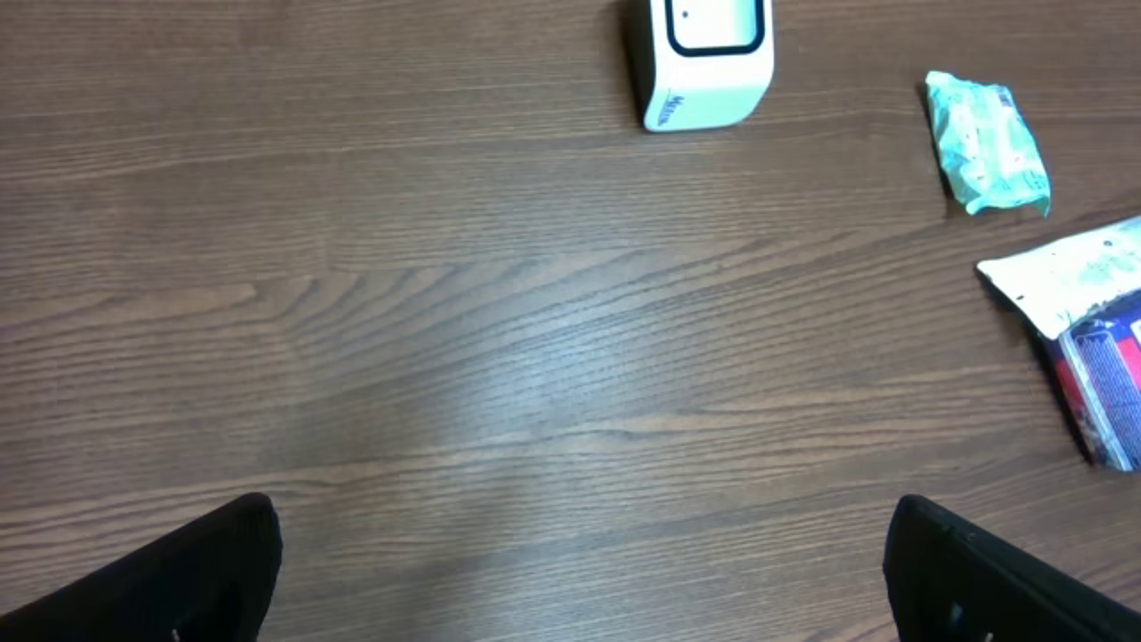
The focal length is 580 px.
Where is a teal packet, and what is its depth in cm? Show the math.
Position in the image: (985, 141)
Edge pixels: (940, 157), (1027, 131)
Span in the image = sqrt((1027 - 940)**2 + (157 - 131)**2) = 91 px
True span ~ 7.4 cm
Distance from the camera = focal length * true span / span in the image = 580 * 7.4 / 91 = 47.2 cm
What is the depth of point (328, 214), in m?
0.39
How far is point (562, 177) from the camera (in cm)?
42.7
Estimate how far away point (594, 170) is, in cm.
43.3
